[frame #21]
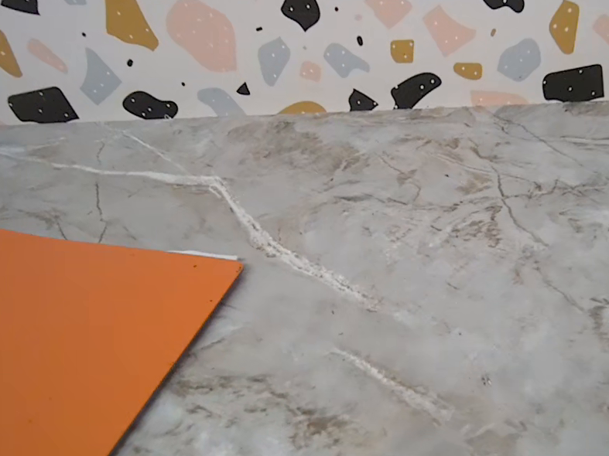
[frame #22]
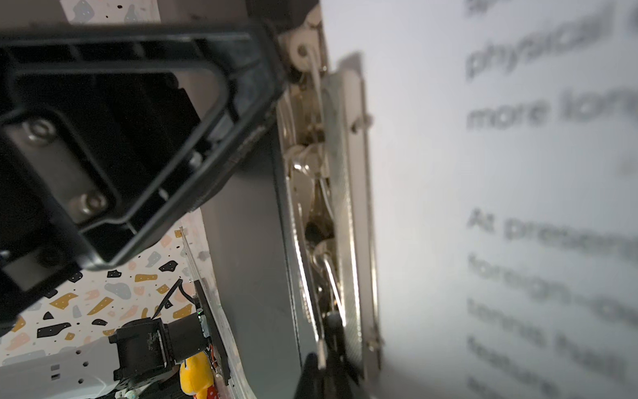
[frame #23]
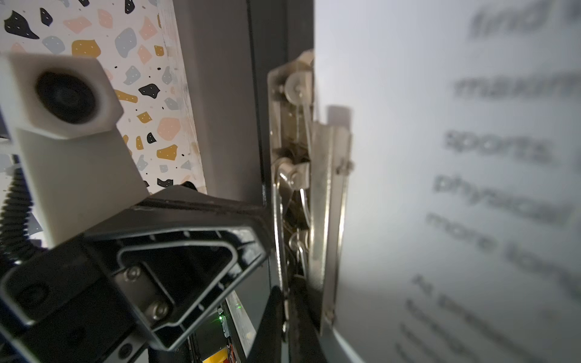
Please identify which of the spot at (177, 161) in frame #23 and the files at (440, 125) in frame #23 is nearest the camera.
The files at (440, 125) in frame #23

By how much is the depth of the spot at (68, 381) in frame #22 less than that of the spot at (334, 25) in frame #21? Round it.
14cm

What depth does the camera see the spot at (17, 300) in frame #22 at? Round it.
8cm

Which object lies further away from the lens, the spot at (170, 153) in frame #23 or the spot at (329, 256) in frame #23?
The spot at (170, 153) in frame #23

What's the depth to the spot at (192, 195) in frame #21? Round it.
41cm

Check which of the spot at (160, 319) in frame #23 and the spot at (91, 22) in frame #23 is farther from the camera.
The spot at (91, 22) in frame #23

